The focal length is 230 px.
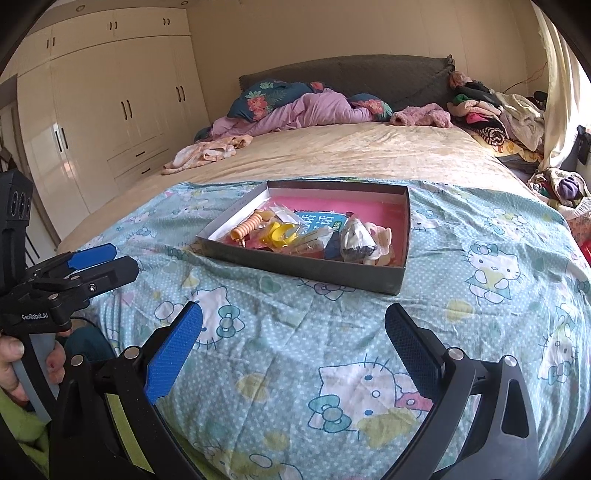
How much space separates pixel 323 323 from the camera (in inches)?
8.96

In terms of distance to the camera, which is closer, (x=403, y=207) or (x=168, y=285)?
(x=168, y=285)

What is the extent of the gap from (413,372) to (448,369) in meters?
0.020

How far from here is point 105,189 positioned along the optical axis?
1.569 m

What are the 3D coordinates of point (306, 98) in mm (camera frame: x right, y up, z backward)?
(91, 1006, -1355)

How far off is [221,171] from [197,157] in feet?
1.268

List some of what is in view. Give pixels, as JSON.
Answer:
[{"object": "tall closet", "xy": [111, 110]}]

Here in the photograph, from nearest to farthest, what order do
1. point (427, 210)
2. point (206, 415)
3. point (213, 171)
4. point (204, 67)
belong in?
point (206, 415) → point (427, 210) → point (213, 171) → point (204, 67)

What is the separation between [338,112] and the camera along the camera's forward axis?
52.43 inches

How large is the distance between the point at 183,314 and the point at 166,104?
2850 millimetres

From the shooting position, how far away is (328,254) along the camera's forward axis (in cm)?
27.8

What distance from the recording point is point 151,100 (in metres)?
1.763

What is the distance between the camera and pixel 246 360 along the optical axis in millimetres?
199

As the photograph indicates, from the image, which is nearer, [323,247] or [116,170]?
[323,247]

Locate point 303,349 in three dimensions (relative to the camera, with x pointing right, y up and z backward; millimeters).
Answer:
(9, -105, -205)

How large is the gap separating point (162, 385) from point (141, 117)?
265.4 centimetres

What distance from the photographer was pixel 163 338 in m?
0.077

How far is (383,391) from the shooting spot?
152 mm
